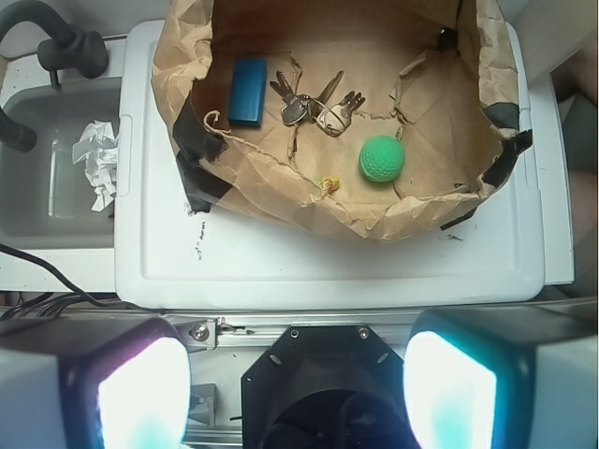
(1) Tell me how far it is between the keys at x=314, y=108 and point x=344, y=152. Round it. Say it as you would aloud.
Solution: two inches
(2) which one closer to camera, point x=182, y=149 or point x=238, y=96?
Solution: point x=182, y=149
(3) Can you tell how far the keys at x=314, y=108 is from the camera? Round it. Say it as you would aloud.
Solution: twelve inches
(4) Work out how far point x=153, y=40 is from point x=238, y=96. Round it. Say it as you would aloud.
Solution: five inches
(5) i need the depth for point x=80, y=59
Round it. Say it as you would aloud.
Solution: twelve inches
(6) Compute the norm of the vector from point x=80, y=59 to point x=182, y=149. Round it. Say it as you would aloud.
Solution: nine inches
